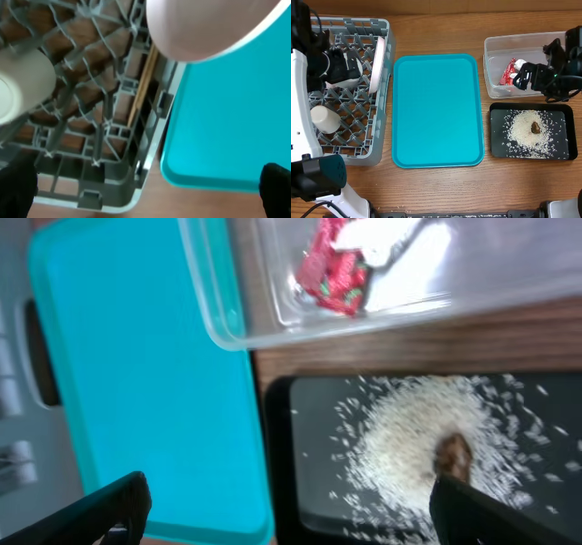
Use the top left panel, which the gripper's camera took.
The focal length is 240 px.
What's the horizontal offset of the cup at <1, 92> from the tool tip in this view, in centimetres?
13.0 cm left
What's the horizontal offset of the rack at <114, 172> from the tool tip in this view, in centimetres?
5.2 cm left
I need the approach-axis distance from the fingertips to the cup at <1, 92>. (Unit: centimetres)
Approximately 11.2 cm
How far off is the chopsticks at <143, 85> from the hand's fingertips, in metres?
Approximately 0.227 m
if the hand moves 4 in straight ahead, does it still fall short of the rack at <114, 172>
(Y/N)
Y
